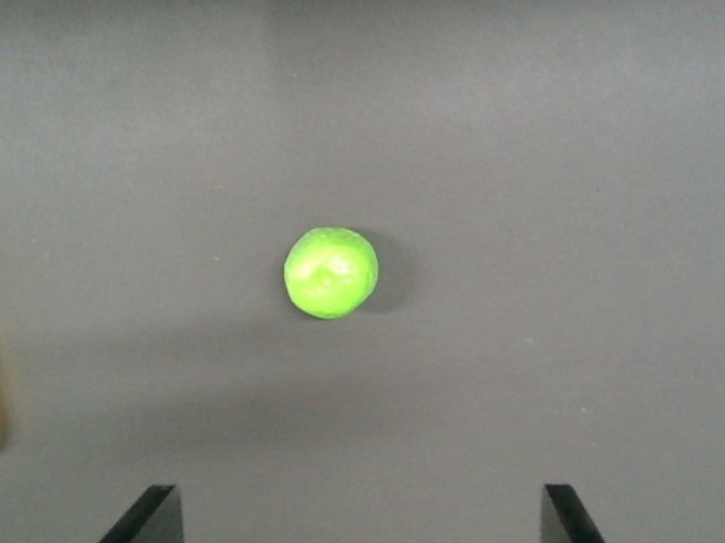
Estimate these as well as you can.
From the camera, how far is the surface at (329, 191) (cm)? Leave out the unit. 53.5
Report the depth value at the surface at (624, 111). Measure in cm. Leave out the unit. 50.8
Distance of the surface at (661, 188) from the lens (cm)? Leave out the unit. 51.8
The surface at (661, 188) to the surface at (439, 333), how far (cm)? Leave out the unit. 23.0
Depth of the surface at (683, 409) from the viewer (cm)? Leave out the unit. 55.5
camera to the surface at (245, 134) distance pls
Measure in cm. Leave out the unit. 53.0
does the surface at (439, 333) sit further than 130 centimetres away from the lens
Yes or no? no
